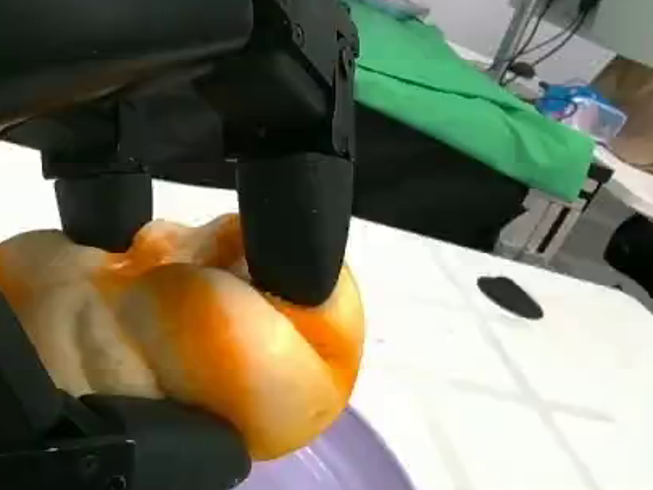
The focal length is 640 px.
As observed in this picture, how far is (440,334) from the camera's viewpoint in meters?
0.449

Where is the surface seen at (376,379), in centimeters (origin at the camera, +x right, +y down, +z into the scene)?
(2.8, 7.7, 37.0)

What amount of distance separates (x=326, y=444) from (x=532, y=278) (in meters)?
0.390

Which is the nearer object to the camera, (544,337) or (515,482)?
(515,482)

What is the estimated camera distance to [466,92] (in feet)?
2.576

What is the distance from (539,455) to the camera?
369 mm

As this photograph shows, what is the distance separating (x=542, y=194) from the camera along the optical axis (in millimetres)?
800

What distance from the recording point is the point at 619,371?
512 millimetres

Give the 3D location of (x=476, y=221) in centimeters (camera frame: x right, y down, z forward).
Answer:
(18.1, -2.9, 79.9)

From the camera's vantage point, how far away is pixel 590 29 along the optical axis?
1.196 m

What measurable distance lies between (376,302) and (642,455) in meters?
0.187

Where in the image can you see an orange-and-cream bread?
[176, 329]

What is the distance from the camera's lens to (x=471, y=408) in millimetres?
383

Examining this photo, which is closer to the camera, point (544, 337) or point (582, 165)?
point (544, 337)

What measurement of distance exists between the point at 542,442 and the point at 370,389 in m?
0.108

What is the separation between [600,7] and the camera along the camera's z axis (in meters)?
1.174

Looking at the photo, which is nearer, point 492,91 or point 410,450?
point 410,450

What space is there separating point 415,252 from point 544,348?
0.429ft
